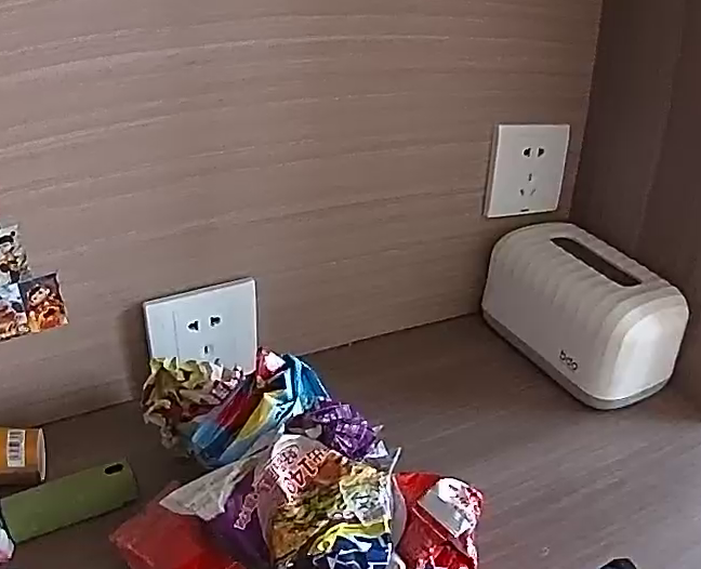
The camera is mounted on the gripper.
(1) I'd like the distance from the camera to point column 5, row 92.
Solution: Roughly 349 millimetres
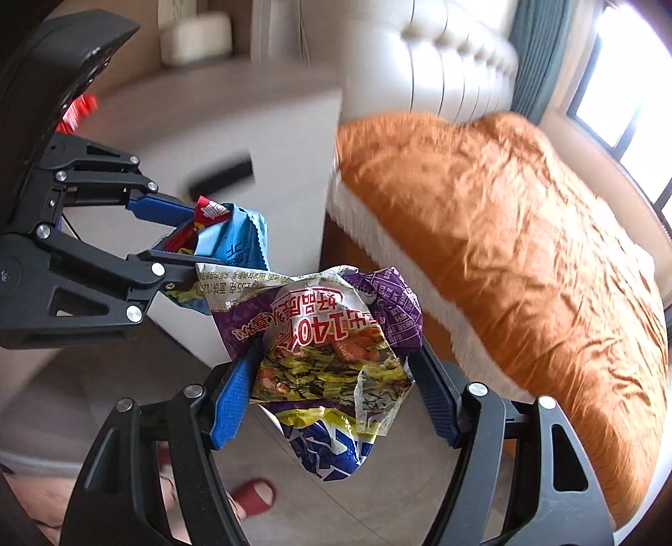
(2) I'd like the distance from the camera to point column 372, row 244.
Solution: Roughly 592 millimetres
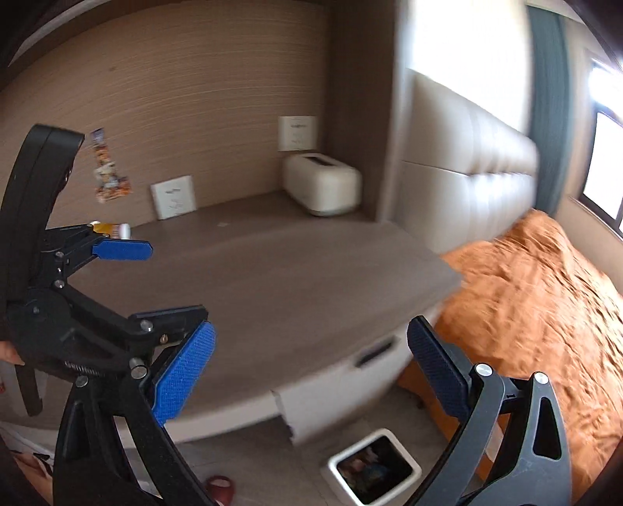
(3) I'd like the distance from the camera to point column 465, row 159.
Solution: Roughly 579 millimetres
